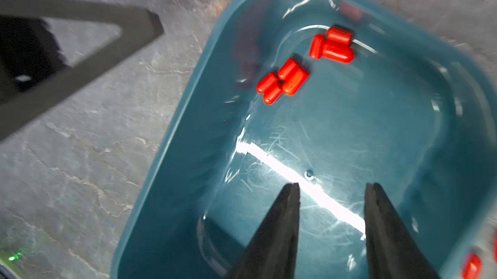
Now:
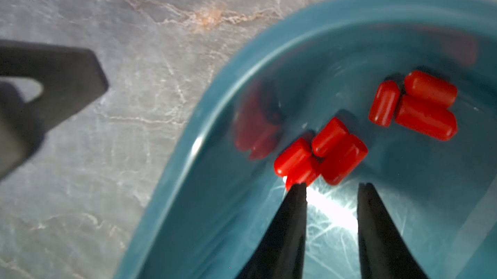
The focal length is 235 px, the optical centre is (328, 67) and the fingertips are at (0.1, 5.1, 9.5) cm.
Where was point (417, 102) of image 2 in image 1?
[332, 43]
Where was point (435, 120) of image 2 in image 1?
[341, 52]
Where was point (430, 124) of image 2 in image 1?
[339, 55]
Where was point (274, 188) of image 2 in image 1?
[256, 102]
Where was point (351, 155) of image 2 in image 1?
[300, 77]
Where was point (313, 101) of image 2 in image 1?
[277, 49]
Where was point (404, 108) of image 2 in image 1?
[325, 48]
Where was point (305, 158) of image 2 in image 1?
[274, 81]
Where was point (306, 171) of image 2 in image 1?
[275, 89]
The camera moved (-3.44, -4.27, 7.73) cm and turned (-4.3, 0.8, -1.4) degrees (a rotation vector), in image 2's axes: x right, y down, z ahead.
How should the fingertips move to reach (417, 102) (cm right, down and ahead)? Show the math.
Same point in image 1: (332, 43)
Lens distortion: small
With the camera's turn undone = (332, 43) rotated by (4.3, -0.8, 1.4) degrees = (330, 25)
Parallax in x = 330 - 417 = -87 px
Pixels from centre = 330 - 328 = 2 px
Depth = (focal length × move right - pixels from centre × move ahead) / parallax = (235 × (-3.44) - 2 × 7.73) / (-87) = (-808.4 - 15.46) / (-87) = -823.86 / (-87) = 9.5 cm
Right of the camera = (x - centre x) × depth / focal length = (417 - 328) × 9.5 / 235 = 3.6 cm
Down from the camera = (y - centre y) × depth / focal length = (102 - 67) × 9.5 / 235 = 1.4 cm
Offset = (right, down, depth) - fingertips = (3.6, 1.4, 9.5) - (0.1, 5.1, 9.5) = (3.5, -3.7, 0.0) cm
Between the fingers? no
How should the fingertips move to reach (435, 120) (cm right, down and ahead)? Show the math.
Same point in image 1: (341, 52)
Lens distortion: small
With the camera's turn undone = (341, 52) rotated by (4.3, -0.8, 1.4) degrees = (338, 34)
Parallax in x = 338 - 435 = -97 px
Pixels from centre = 338 - 328 = 10 px
Depth = (focal length × move right - pixels from centre × move ahead) / parallax = (235 × (-3.44) - 10 × 7.73) / (-97) = (-808.4 - 77.3) / (-97) = -885.7 / (-97) = 9.1 cm
Right of the camera ≈ 4.2 cm
Down from the camera ≈ 1.9 cm
Offset = (right, down, depth) - fingertips = (4.2, 1.9, 9.1) - (0.1, 5.1, 9.5) = (4.1, -3.2, -0.4) cm
Between the fingers? no
